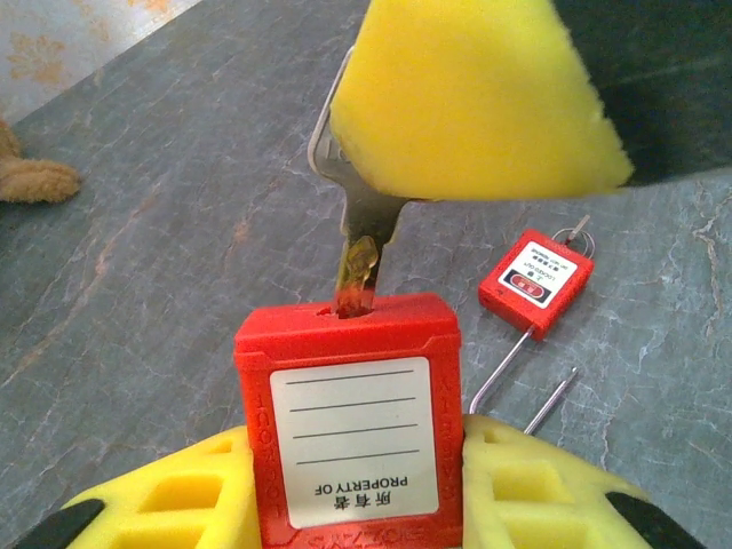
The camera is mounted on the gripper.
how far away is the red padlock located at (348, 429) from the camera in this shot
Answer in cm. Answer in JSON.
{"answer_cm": 7}
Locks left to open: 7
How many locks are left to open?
7 locks
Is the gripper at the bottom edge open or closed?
closed on an object
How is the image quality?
The image is a bit grainy but clear enough to make out the main objects.
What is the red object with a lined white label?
a padlock
